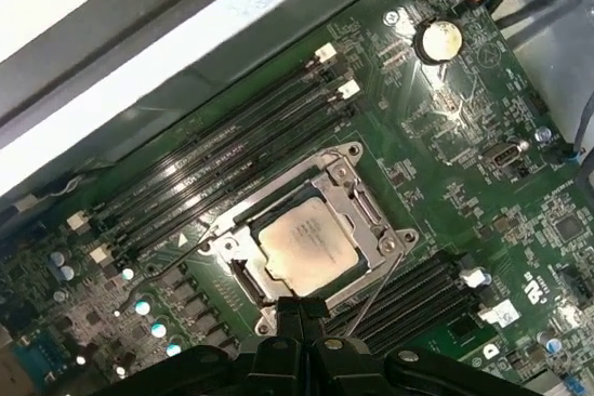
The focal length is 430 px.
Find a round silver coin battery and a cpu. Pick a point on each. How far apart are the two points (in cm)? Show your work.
Round silver coin battery: at (437, 40), depth ~ 21.7 cm
Cpu: at (306, 251), depth ~ 22.5 cm
Difference in the image plane ~ 12.7 cm
Depth difference = 22.5 - 21.7 = 0.8 cm
Total distance = sqrt(difference in the image plane**2 + depth difference**2) = sqrt(12.7**2 + 0.8**2) = 12.7 cm
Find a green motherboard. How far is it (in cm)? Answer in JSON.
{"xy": [471, 119], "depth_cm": 22.7}
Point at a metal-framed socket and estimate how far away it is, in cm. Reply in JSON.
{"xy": [352, 192], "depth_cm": 22.6}
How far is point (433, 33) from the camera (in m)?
0.217
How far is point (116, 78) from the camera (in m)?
0.075
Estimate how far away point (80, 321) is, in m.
0.239
